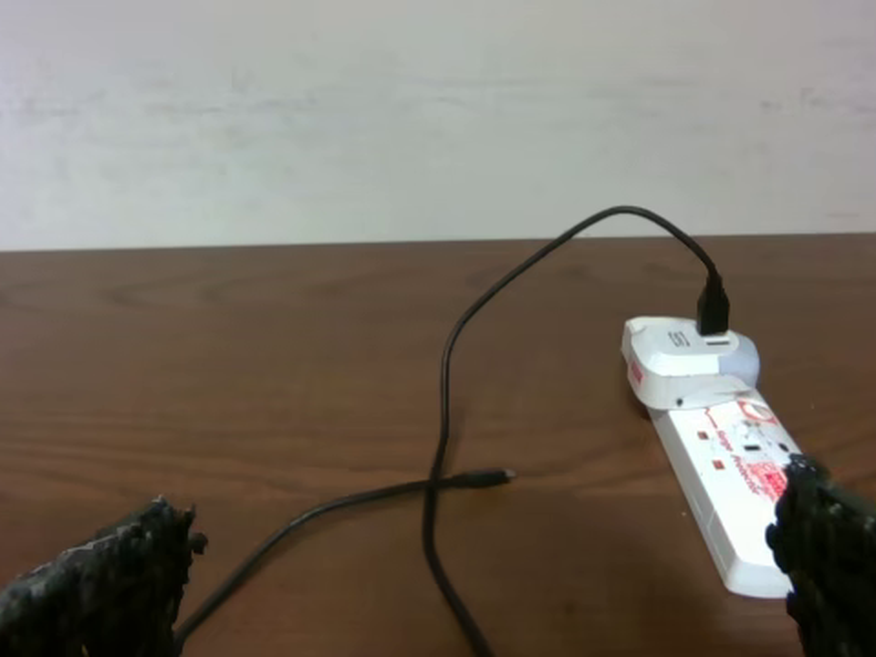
If you want to line up with the white adapter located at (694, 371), is it a left or a right move? Tell me briefly. -> Right, that's it.
find the forward offset of the white adapter from the fingertips along the gripper's axis
Tell me briefly. -> It's 0.212 metres.
